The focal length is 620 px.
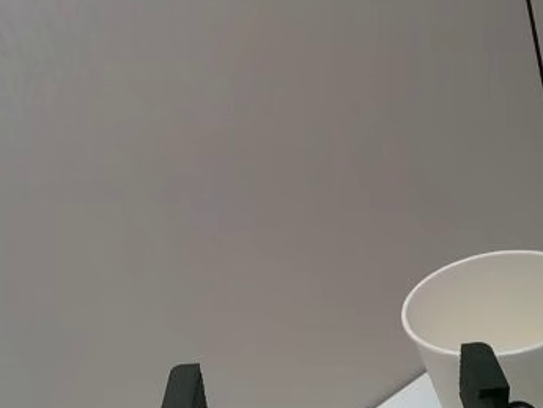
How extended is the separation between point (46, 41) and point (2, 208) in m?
0.080

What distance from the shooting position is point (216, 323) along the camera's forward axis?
0.351 metres

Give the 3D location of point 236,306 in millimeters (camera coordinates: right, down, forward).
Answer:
(-19, 57, 356)

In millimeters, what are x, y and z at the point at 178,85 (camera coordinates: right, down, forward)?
(-48, -61, 322)

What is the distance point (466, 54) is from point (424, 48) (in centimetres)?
3.7

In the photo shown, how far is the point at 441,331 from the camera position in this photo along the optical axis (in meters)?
0.312

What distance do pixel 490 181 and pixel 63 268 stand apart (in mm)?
286

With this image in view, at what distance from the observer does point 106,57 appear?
0.303 meters

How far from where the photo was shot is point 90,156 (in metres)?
0.307

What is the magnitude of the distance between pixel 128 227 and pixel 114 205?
0.014 meters

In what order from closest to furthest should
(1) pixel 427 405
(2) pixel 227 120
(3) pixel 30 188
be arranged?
(3) pixel 30 188
(2) pixel 227 120
(1) pixel 427 405

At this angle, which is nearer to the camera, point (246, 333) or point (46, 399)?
point (46, 399)

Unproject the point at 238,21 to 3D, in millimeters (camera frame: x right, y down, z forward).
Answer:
(-18, -99, 331)

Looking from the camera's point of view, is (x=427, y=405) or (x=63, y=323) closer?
(x=63, y=323)

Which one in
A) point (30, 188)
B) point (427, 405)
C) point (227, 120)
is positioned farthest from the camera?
point (427, 405)

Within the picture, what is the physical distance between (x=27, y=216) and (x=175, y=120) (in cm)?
8.5

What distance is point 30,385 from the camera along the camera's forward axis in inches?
12.23

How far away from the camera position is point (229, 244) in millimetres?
348

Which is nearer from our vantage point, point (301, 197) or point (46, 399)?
point (46, 399)

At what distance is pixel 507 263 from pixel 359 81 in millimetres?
138

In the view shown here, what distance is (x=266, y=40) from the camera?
340 mm

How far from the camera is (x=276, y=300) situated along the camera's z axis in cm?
36.6

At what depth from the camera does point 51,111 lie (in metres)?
0.296
